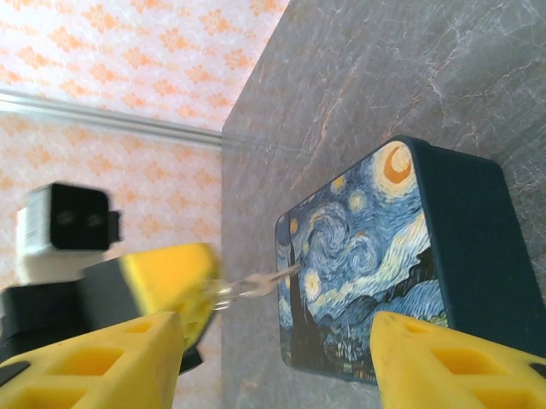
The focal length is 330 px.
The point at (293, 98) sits 490 millimeters from the camera.
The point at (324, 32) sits 422 millimeters from the camera.
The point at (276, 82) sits 554 millimeters from the camera.
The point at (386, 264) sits 179 millimeters from the camera.
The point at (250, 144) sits 650 millimeters from the camera.
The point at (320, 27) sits 433 millimeters from the camera.
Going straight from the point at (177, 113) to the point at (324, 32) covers 521 millimeters.
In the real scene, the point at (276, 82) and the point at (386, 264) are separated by 445 millimeters, point to point.
